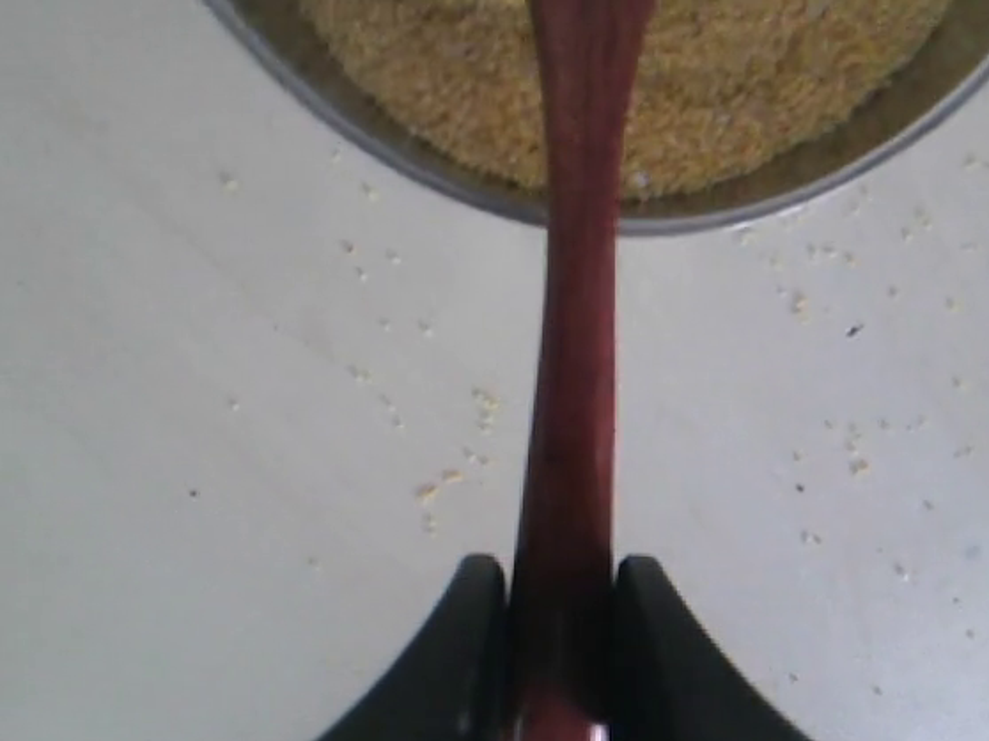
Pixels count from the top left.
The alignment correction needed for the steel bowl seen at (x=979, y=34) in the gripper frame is 63 millimeters to the right and 75 millimeters up.
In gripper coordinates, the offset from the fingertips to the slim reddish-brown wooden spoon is 4 millimeters to the right, 74 millimeters up and 10 millimeters forward.
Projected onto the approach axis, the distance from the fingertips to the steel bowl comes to 40 millimeters.
